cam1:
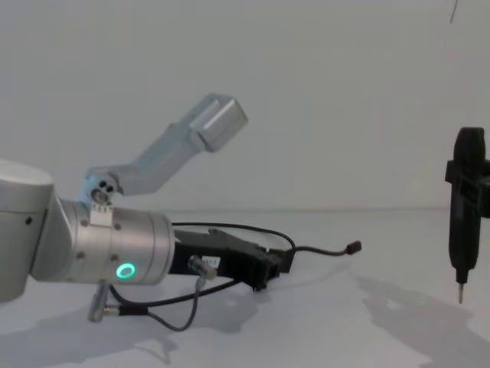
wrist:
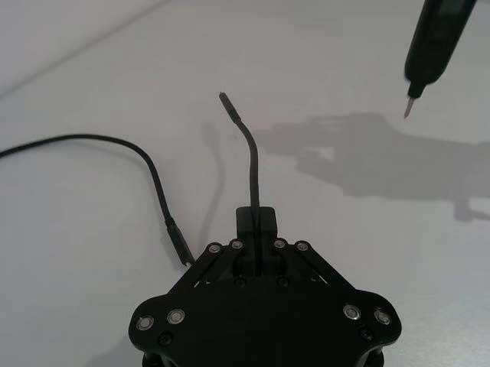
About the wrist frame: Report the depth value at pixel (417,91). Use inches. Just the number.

8.1

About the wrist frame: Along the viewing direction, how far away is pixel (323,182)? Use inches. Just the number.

10.0

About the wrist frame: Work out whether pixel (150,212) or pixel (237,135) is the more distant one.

pixel (237,135)

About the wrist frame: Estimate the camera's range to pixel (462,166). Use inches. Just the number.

10.1

